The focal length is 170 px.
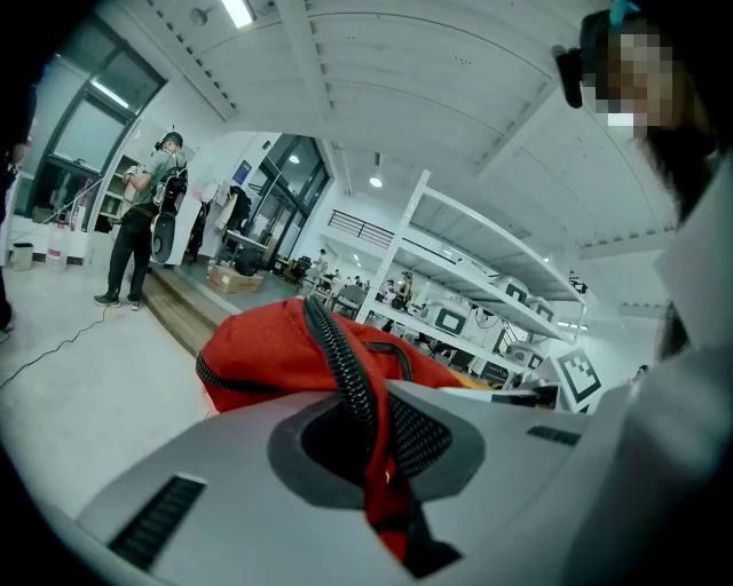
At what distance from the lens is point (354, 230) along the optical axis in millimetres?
6115

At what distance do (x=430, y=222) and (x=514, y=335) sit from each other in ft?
13.670

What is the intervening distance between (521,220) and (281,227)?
18.649 ft

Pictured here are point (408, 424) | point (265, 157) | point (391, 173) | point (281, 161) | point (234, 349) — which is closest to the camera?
point (408, 424)

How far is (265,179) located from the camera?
337.5 centimetres

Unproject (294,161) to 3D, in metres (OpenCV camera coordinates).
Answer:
(-1.997, -3.670, 3.927)

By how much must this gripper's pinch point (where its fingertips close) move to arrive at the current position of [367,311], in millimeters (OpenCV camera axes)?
(-6, 55, 896)

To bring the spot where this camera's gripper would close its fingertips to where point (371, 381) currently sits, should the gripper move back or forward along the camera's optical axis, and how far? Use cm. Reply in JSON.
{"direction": "back", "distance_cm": 2.3}

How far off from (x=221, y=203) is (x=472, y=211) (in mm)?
3538

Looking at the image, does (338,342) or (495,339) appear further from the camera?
(495,339)

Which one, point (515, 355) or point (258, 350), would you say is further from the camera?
point (515, 355)

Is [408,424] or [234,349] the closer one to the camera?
[408,424]

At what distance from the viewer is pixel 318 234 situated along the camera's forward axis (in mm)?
5977

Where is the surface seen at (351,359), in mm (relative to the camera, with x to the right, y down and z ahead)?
(-9, 36, 90)

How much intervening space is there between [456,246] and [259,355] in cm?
179.2

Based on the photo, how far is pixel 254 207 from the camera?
3.507 m

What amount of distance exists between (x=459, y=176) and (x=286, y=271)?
191.32 inches

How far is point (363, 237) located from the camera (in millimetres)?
6097

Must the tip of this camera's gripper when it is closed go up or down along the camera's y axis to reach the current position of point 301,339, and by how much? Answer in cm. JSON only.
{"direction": "up", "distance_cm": 2.4}

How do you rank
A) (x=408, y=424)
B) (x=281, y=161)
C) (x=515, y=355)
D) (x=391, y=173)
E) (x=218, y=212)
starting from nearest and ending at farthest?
(x=408, y=424), (x=515, y=355), (x=218, y=212), (x=281, y=161), (x=391, y=173)

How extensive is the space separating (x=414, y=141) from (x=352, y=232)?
4.774 metres

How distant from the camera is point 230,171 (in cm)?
217.5

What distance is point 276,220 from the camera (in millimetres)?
4400

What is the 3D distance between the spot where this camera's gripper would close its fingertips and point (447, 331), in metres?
1.232

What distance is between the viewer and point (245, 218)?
9.312ft

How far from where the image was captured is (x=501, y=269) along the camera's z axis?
1.492m

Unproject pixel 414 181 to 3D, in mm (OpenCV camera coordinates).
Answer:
(1406, -3349, 4535)
